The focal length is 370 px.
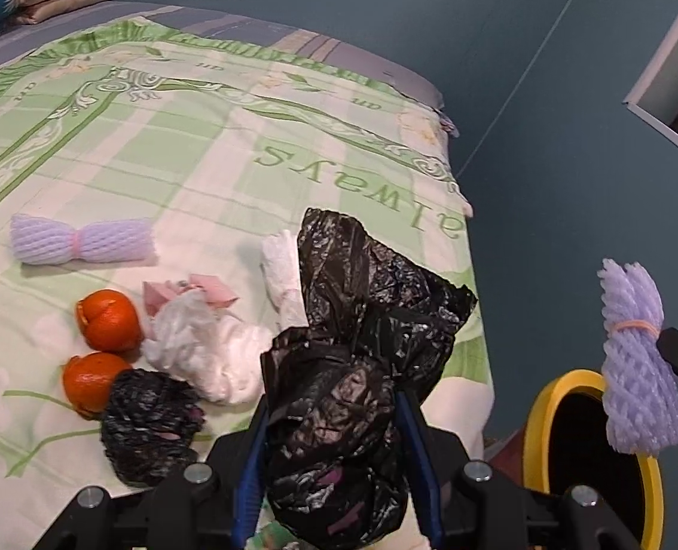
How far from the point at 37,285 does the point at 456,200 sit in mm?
619

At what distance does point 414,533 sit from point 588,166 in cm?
96.5

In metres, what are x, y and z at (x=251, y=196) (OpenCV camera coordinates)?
(-0.108, -0.099, 0.442)

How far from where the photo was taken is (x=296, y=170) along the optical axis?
0.51 m

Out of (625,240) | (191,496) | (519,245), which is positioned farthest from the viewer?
(519,245)

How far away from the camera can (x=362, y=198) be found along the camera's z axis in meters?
0.51

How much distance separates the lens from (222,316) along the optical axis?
28.7cm

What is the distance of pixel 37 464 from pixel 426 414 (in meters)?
0.33

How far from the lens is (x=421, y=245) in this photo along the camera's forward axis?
49.2 centimetres

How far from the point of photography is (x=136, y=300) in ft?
0.95

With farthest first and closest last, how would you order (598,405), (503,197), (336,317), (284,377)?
(503,197), (598,405), (336,317), (284,377)

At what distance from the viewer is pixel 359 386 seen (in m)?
0.10

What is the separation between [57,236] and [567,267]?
0.95 metres

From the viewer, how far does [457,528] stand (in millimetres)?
57

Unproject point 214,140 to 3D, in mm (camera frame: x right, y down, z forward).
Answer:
(-182, -203, 499)

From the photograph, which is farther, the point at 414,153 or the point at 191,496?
the point at 414,153

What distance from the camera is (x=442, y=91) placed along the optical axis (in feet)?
4.94

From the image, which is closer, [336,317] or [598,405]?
[336,317]

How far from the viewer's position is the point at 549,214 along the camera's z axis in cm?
91.6

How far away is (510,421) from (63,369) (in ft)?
2.83

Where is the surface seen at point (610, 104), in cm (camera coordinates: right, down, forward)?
(74.2, -49.6, 73.1)

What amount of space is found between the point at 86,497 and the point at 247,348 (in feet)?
0.71

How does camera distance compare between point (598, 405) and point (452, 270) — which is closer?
point (598, 405)
